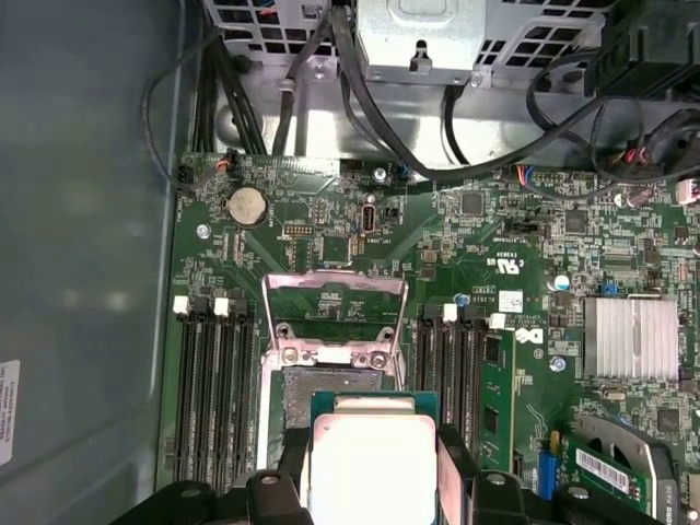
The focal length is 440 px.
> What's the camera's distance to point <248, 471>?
Roughly 8.8 inches from the viewpoint.
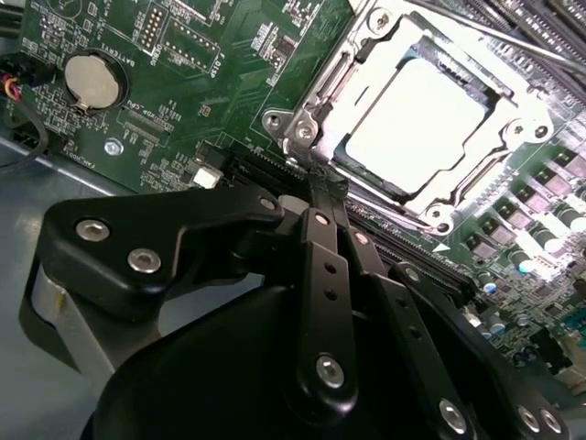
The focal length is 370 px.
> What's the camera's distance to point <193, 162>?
Roughly 6.2 inches from the viewpoint.
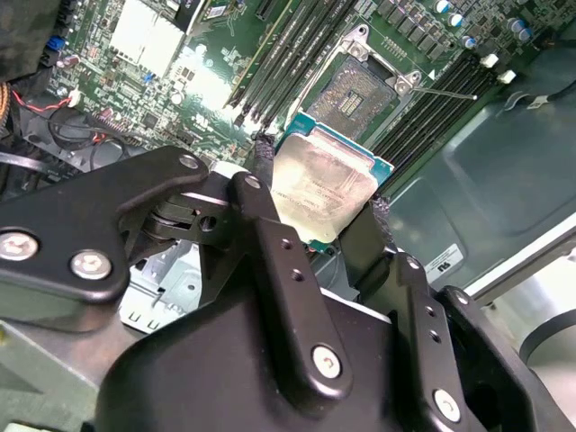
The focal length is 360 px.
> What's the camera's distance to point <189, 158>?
Roughly 4.2 inches from the viewpoint.
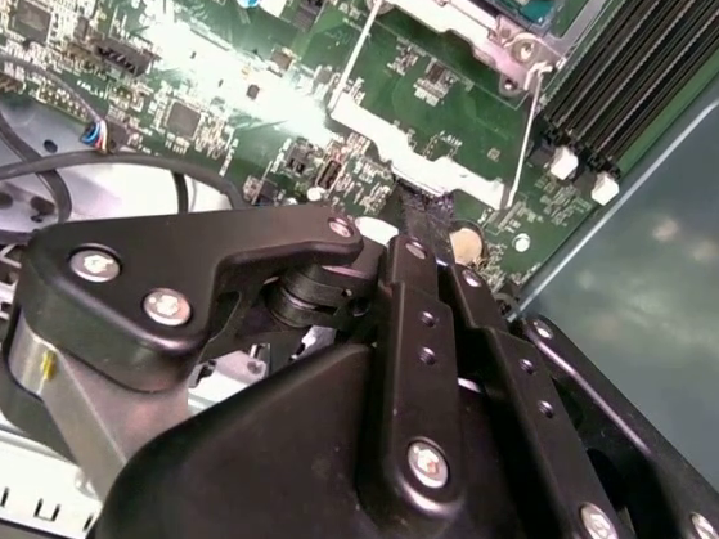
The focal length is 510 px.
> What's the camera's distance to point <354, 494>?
Roughly 2.5 inches from the viewpoint.
